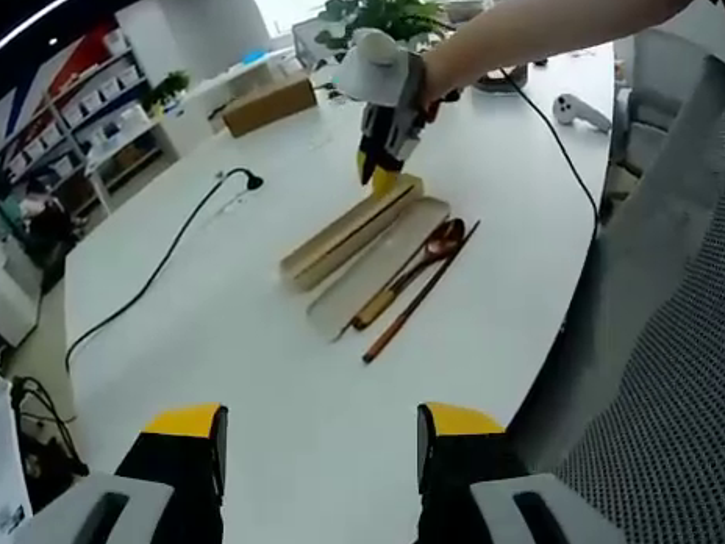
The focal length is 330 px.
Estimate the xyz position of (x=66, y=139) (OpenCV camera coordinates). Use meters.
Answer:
(-4.432, -1.941, 3.165)

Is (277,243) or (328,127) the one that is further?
(328,127)

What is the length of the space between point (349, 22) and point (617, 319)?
1.075 meters

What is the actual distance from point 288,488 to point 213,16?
5.538 meters

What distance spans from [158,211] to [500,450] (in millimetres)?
897

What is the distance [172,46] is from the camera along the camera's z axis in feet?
11.687

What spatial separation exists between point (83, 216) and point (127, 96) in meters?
1.953

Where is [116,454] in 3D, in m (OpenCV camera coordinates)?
(-0.307, 0.242, 0.287)

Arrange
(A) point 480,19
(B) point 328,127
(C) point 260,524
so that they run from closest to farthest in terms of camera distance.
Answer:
(C) point 260,524, (A) point 480,19, (B) point 328,127

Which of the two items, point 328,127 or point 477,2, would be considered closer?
point 328,127

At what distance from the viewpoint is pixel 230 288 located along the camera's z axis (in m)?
0.447

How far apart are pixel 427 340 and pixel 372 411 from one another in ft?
0.285

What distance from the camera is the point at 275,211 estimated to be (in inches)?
21.87

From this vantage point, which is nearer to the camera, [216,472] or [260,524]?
[216,472]

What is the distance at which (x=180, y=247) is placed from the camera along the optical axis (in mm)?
575

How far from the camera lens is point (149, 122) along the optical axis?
2.433m

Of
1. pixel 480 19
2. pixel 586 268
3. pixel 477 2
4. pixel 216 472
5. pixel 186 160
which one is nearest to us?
pixel 216 472

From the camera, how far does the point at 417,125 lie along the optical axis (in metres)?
0.343

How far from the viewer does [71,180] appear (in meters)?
3.371

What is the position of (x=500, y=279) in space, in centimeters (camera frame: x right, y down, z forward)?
(14.9, 0.9, 33.6)

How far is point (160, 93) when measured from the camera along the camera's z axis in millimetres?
2581

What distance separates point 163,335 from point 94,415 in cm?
17.9

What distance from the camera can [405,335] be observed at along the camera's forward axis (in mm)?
325
